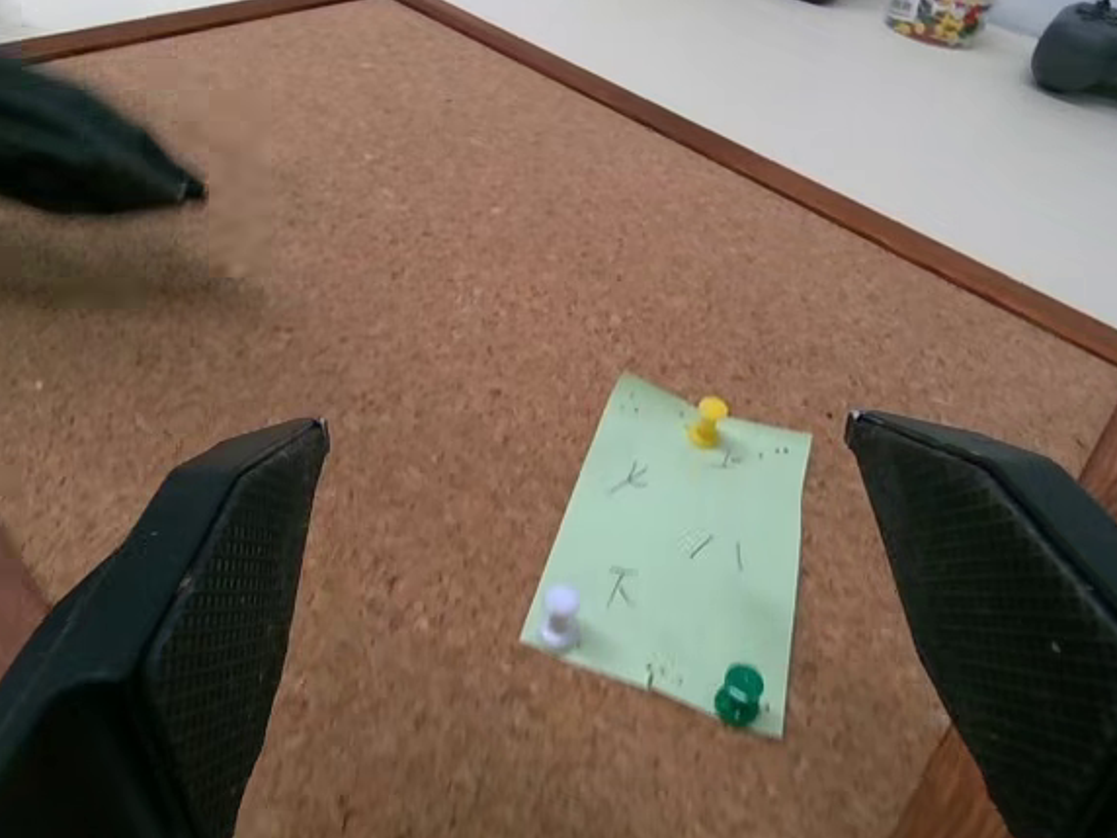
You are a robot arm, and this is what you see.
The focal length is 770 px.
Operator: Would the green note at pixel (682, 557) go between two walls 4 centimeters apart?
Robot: No
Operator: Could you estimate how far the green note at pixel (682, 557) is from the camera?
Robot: Around 0.163 meters
